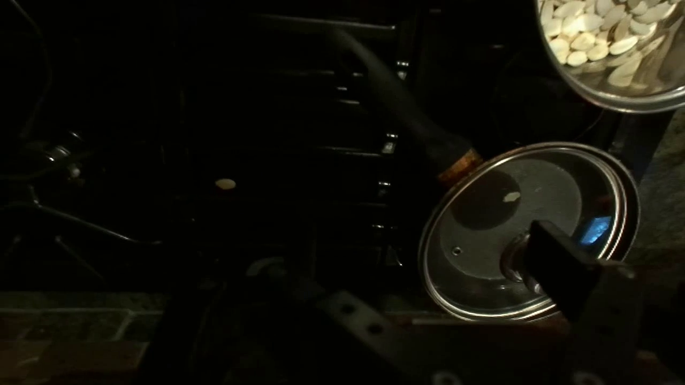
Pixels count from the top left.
Query: Which has the larger depth value, pixel 443,171 or the pale fleck at 511,197?
Result: the pale fleck at 511,197
Query: Say which is nearer to the lens: pixel 631,135 or pixel 667,166.
Result: pixel 631,135
